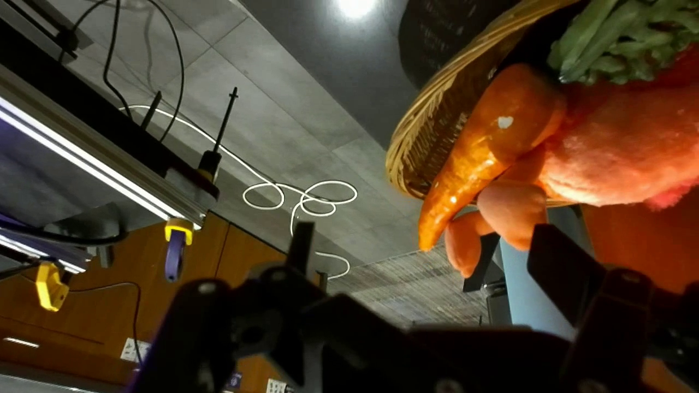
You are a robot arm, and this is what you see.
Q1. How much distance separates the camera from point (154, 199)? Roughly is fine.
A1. 41 cm

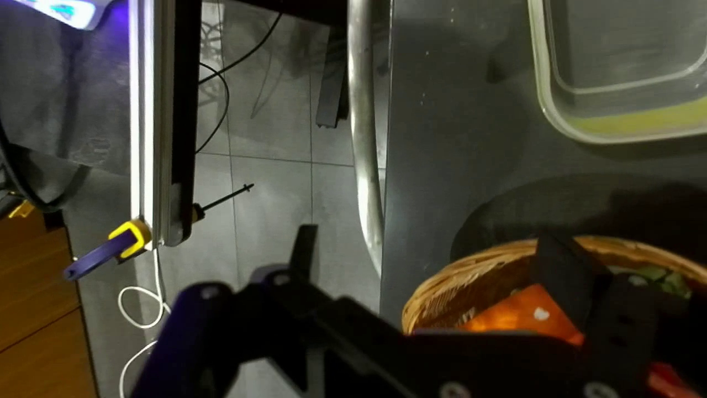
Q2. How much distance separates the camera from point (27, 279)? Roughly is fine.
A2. 160 cm

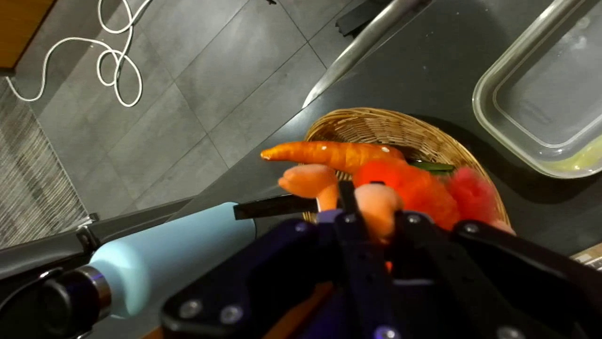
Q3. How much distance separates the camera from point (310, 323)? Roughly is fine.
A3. 8 cm

